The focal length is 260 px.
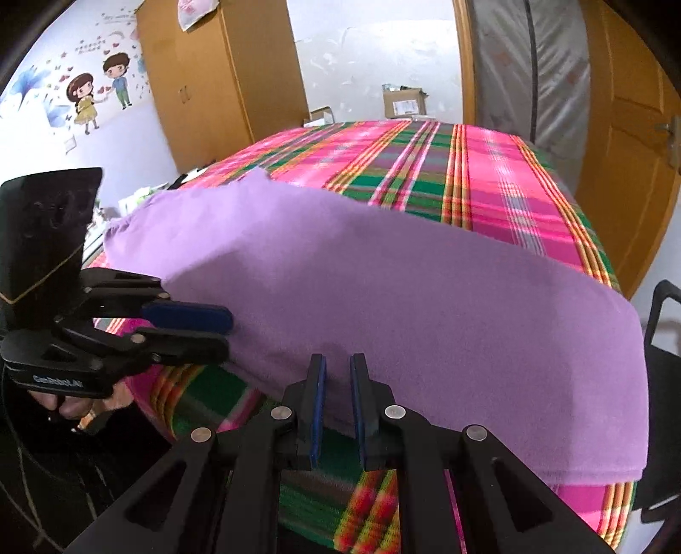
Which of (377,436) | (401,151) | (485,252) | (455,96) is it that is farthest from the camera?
(455,96)

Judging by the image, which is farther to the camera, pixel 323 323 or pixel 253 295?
pixel 253 295

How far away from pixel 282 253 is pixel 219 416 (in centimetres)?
13.3

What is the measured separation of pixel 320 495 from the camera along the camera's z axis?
9.3 centimetres

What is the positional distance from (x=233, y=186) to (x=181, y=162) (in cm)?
159.6

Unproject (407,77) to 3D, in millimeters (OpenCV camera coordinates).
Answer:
(362, -1148, 1020)

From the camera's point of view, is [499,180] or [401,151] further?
[401,151]

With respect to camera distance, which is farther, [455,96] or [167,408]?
[455,96]

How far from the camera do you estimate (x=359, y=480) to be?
3.79 inches

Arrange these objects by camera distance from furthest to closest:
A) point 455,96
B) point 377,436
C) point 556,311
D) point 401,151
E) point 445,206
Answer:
point 455,96 > point 401,151 > point 445,206 > point 556,311 > point 377,436

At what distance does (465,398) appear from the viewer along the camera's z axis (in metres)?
0.109

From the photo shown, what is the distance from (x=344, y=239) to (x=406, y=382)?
0.124 metres

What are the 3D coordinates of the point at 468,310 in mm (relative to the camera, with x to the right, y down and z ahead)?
(75, 10, 140)

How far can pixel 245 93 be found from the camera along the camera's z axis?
931 mm

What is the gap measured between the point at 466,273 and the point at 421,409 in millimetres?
96

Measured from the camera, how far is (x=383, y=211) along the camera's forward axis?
0.221m

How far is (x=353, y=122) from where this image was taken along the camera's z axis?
0.638 meters

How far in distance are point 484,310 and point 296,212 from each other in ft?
0.617

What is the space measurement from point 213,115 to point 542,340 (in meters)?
1.539

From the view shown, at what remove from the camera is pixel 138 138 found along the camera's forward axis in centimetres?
111.6

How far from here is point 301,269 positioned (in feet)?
0.628

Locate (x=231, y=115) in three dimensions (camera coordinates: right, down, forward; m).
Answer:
(-0.531, -0.876, 1.003)

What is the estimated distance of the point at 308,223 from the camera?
0.230 m
